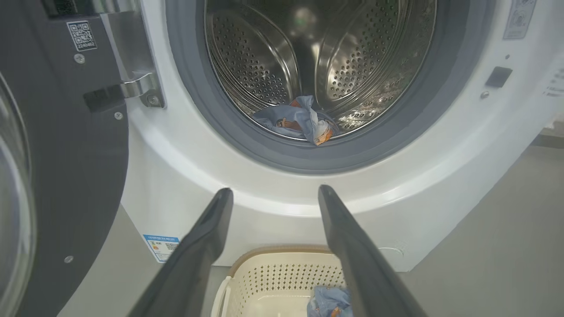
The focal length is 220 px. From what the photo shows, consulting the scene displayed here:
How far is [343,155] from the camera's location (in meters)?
0.31

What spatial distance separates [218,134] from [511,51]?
34.3 centimetres

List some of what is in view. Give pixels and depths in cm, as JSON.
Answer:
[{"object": "steel drum", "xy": [264, 66], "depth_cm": 52.8}]

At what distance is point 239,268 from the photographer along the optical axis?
362mm

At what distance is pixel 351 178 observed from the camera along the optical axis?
332 millimetres

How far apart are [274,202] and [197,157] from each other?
13.8 cm

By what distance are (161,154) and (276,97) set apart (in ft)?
1.17

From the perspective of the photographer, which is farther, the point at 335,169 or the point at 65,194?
the point at 335,169

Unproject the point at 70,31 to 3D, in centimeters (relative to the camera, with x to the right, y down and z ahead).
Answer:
(-15.8, -9.3, 15.3)

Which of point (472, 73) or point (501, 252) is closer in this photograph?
point (472, 73)

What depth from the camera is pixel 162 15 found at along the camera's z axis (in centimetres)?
19.6

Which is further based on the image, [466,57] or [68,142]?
[466,57]

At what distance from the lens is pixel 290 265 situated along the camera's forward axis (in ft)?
1.36

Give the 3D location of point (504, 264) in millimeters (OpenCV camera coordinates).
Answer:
(586, 286, 543)

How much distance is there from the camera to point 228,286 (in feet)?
1.11

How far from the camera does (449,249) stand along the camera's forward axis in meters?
0.57

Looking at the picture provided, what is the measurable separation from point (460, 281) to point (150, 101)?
28.50 inches

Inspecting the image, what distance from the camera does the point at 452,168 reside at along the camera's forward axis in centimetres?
29.9
